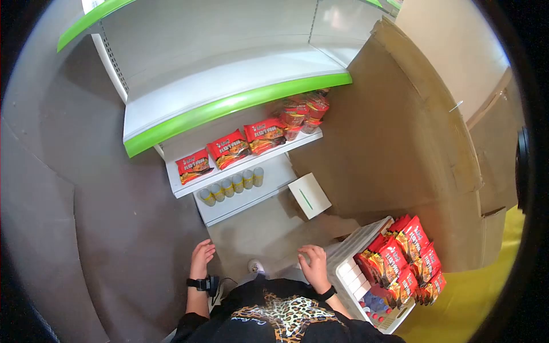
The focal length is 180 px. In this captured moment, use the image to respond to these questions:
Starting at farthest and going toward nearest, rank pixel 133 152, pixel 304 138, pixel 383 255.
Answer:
pixel 304 138 > pixel 383 255 > pixel 133 152

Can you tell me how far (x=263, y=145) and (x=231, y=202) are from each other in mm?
705

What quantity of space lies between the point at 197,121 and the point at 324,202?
100.6cm

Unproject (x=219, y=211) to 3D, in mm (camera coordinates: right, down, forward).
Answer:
(-326, 329, 1298)

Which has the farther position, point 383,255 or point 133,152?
point 383,255

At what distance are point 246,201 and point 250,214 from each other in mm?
116

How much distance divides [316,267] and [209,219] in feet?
3.380

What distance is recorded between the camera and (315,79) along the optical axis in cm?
55.4

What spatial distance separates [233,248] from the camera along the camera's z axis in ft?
4.135

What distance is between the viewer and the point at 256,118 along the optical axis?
85.2 cm

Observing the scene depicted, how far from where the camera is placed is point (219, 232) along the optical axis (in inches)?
52.48

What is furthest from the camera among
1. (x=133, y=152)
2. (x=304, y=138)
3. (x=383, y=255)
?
(x=304, y=138)

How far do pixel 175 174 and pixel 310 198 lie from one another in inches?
34.44

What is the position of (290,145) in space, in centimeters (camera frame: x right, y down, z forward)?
(14.7, -12.7, 91.0)

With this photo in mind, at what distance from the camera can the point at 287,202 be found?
1445 mm

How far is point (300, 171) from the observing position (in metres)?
1.361

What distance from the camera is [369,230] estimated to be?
28.85 inches

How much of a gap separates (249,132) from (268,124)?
98mm

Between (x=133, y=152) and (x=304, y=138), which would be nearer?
(x=133, y=152)

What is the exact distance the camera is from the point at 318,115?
824 mm

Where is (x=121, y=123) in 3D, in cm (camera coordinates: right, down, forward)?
(-47.2, -15.3, 43.5)

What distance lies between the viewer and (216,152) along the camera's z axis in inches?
31.16
